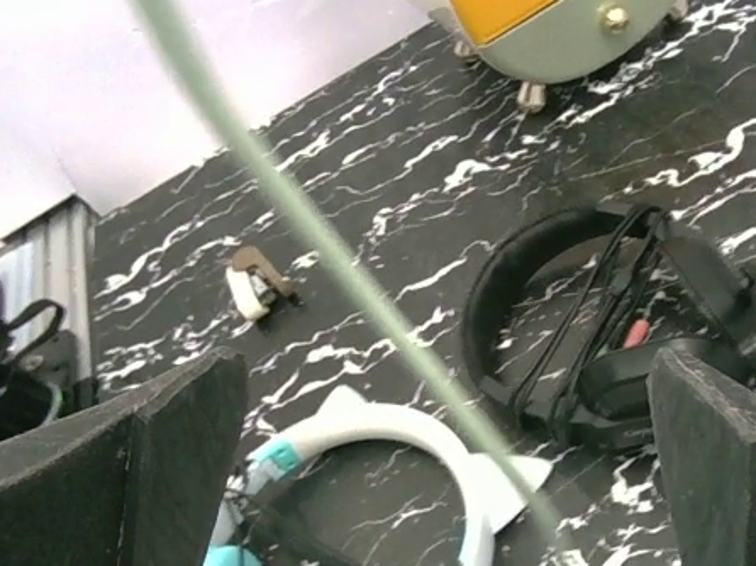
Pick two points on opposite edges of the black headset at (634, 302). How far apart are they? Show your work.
Actual span ≈ 14.4 cm
Endpoints: (552, 433), (683, 225)
Span in pixels = √((683 - 552)² + (433 - 225)²) = 246 px
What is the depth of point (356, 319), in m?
0.56
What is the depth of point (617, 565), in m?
0.38
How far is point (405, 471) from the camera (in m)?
0.46
